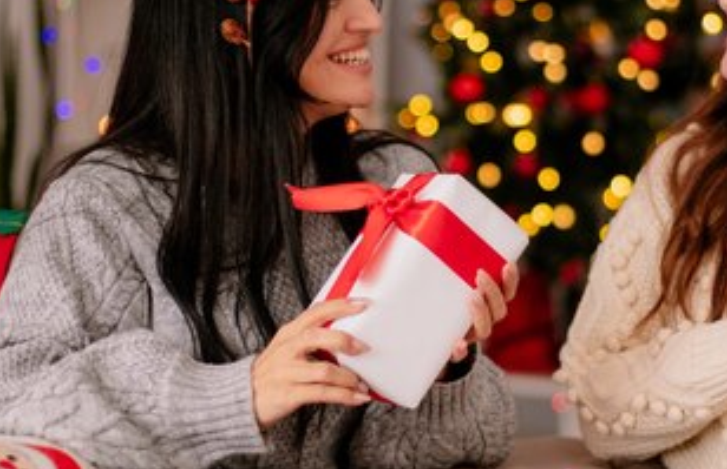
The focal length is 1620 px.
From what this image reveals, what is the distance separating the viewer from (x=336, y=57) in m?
2.10

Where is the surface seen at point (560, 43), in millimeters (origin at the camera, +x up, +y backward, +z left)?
(472, -3986, -486)

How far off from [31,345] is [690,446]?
33.2 inches

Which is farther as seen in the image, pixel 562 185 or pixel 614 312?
pixel 562 185

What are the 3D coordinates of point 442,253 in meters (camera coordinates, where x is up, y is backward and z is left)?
(-0.02, -1.70, -0.08)

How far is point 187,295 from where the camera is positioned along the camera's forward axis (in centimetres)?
199

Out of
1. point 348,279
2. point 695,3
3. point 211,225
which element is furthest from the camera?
point 695,3

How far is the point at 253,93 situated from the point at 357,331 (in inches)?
19.4

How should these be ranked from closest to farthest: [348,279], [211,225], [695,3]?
[348,279]
[211,225]
[695,3]

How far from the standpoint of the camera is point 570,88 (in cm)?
402

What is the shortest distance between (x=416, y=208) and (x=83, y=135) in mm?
2903

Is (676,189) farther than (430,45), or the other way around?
(430,45)

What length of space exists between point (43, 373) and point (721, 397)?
80 cm

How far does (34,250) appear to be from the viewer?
198cm

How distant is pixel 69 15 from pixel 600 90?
1.45m

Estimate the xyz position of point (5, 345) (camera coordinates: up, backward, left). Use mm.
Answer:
(-129, -1923, 413)

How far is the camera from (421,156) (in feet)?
7.49

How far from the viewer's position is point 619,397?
2.06 meters

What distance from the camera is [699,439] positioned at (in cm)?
209

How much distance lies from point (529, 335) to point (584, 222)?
0.43 metres

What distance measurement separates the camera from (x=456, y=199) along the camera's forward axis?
1.70 meters

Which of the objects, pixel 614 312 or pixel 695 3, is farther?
pixel 695 3

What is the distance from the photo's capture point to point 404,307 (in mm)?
1702
